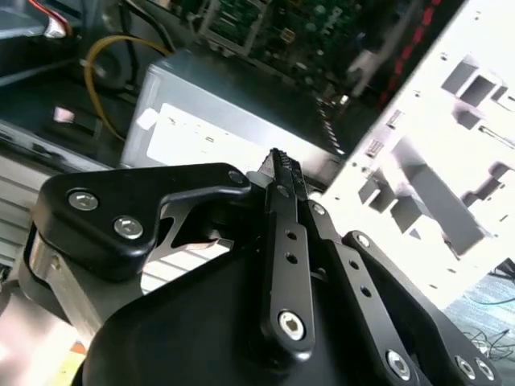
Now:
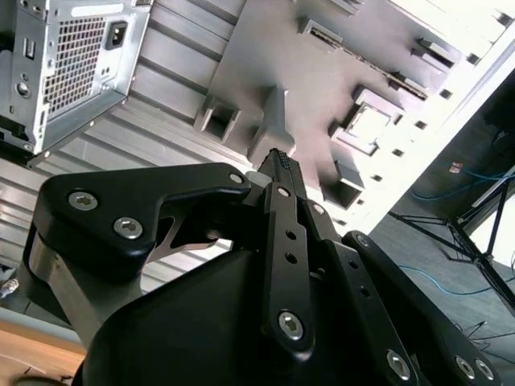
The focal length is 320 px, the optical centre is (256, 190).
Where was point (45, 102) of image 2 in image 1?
hidden
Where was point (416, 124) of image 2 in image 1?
out of view
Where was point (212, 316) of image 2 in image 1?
on the gripper
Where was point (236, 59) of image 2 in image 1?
hidden
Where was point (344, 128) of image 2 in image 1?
[481, 199]
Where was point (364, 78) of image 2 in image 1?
[507, 159]
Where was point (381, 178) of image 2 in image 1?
[498, 236]
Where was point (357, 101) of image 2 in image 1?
[501, 180]
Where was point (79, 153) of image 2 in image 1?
hidden
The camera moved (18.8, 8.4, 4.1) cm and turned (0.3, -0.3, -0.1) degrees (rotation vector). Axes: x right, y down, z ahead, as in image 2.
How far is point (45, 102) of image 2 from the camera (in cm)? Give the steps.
In image 1: hidden, so can't triangulate
Estimated depth ≈ 20.3 cm
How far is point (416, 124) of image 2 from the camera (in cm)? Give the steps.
In image 1: out of view, so can't triangulate
Estimated depth ≈ 36.7 cm
